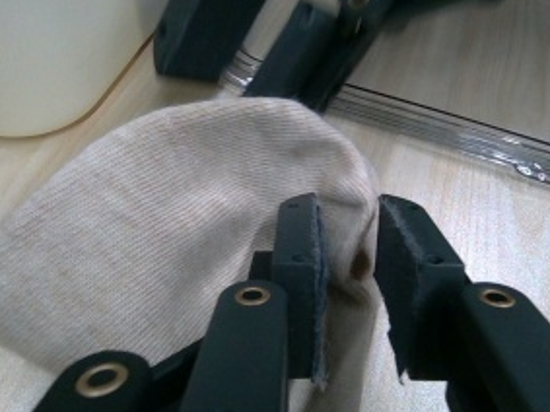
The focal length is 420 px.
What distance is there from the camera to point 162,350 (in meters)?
0.084

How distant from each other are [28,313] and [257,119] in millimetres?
57

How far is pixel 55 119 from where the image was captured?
138 mm

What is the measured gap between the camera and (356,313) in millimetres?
117

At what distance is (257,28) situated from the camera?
0.174 meters

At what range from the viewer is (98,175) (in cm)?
8.4

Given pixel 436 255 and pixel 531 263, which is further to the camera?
pixel 531 263

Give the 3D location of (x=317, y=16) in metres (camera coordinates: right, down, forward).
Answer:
(0.010, -0.042, 0.093)

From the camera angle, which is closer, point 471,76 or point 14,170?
point 14,170

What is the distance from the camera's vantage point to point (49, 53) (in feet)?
0.400

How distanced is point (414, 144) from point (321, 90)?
0.194ft

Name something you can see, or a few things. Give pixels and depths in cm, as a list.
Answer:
- small beige knit cloth (152, 234): 9.0 cm

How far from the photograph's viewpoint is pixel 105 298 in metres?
0.088

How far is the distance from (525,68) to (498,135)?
0.047 meters

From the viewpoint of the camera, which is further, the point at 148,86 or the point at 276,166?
the point at 148,86

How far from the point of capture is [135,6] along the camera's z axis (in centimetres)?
14.8

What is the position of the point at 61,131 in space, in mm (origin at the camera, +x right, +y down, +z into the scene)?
(-70, -25, 146)
